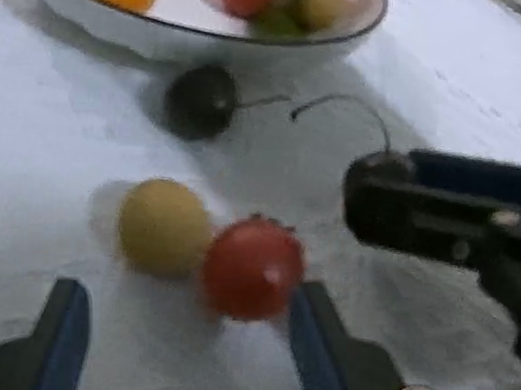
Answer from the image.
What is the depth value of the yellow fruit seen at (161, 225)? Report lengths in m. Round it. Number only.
0.14
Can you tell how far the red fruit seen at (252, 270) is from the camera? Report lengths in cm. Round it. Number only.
14
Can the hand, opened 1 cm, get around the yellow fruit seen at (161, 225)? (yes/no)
No
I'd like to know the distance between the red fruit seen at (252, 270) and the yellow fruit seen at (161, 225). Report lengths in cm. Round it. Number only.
3
